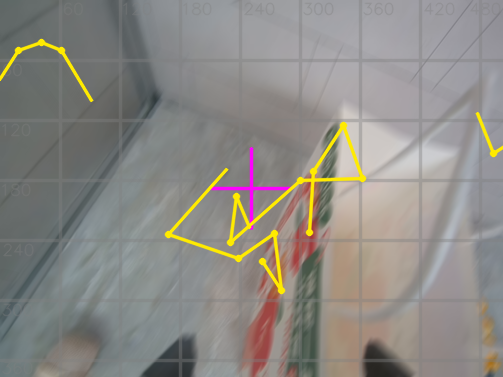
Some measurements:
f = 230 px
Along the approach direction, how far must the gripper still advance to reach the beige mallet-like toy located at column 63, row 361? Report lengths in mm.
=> About 99 millimetres.
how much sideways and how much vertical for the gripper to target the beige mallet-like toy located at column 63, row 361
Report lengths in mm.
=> Move 235 millimetres to the left and 156 millimetres down to align with the beige mallet-like toy located at column 63, row 361.
